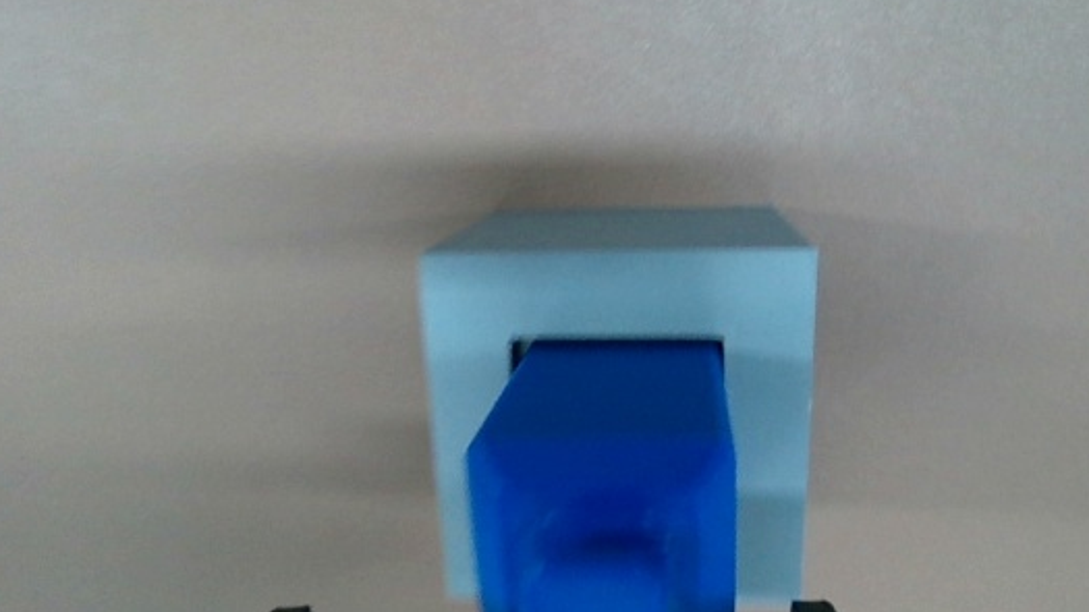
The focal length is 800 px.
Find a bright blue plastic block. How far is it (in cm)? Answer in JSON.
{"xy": [604, 455], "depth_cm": 13.5}
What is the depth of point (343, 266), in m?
0.266
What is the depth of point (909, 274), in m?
0.254
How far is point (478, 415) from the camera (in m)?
0.194
